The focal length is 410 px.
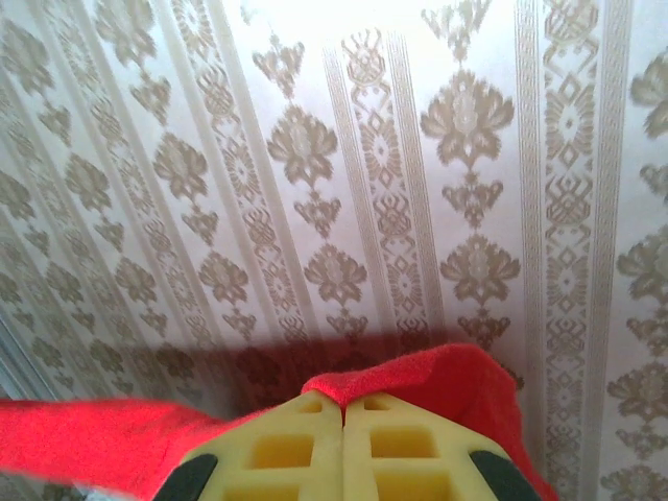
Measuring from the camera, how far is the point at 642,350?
355 millimetres

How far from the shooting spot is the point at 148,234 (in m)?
0.480

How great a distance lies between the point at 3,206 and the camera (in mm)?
543

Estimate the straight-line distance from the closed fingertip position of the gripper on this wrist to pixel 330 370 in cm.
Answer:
41.1

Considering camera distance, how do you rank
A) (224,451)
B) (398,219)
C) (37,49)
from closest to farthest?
(224,451) → (398,219) → (37,49)

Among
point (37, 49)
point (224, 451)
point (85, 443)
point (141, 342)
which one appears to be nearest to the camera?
point (224, 451)

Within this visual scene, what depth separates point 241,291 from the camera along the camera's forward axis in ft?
1.563

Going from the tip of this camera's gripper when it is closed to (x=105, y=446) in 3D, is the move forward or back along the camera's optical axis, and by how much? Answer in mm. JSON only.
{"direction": "forward", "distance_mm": 153}

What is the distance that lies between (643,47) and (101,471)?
1.408 feet

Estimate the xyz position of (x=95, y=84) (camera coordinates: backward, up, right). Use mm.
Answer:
(-406, 167, -244)

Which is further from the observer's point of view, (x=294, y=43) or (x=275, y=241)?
(x=275, y=241)

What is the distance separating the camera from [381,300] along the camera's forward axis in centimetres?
41.8

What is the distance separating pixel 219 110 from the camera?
1.236 feet

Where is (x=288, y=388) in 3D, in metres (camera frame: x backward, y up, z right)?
(-0.531, -0.181, -0.063)

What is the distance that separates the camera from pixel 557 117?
0.966ft

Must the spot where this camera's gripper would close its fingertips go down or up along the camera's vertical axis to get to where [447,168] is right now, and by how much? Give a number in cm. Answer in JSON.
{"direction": "up", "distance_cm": 10.3}

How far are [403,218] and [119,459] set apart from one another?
0.275 m

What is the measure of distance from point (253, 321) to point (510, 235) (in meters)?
0.306

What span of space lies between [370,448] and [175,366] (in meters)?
0.591

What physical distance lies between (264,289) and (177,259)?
4.52 inches

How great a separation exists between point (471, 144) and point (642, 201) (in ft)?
0.437

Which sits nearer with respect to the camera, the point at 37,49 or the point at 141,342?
the point at 37,49

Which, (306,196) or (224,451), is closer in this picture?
(224,451)

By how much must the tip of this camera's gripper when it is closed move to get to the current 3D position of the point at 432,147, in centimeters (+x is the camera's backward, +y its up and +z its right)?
(-23.9, 11.9, 7.7)

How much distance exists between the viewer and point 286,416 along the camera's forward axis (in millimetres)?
75

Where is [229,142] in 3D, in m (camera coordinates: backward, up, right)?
(-0.389, 0.103, -0.103)

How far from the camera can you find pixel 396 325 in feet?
1.402
